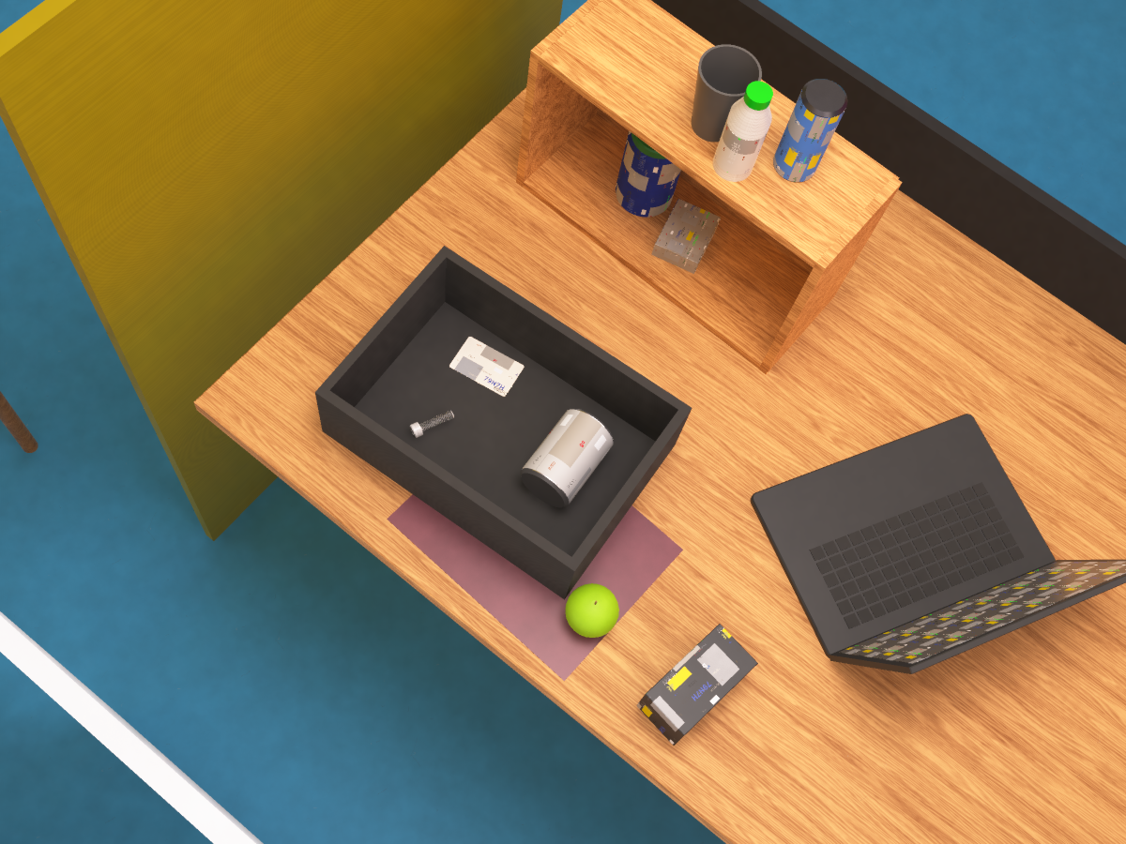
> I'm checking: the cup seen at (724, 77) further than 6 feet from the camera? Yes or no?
no
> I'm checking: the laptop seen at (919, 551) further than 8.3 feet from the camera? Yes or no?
no
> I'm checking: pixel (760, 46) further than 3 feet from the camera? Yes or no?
yes
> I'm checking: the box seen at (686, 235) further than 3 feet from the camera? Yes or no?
yes
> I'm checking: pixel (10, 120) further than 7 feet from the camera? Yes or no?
no
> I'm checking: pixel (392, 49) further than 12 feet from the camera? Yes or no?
no
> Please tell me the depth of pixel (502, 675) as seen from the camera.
8 feet
